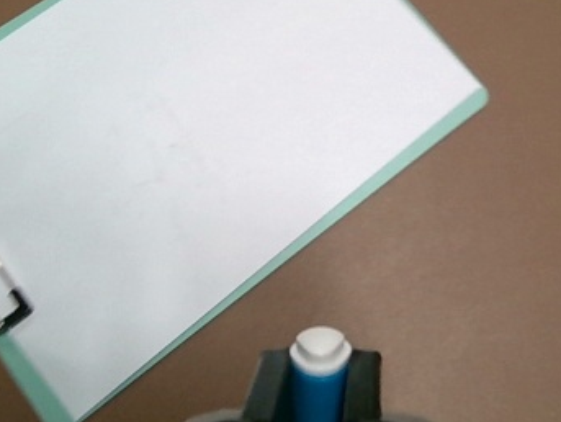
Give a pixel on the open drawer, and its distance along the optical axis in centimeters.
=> Open drawer not visible
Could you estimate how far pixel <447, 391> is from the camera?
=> 34.5 cm
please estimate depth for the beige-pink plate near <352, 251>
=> Beige-pink plate not found
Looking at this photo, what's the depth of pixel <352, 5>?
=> 39.1 cm
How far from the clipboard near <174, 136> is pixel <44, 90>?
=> 8.3 cm
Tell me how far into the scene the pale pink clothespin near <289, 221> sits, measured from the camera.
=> Pale pink clothespin not found
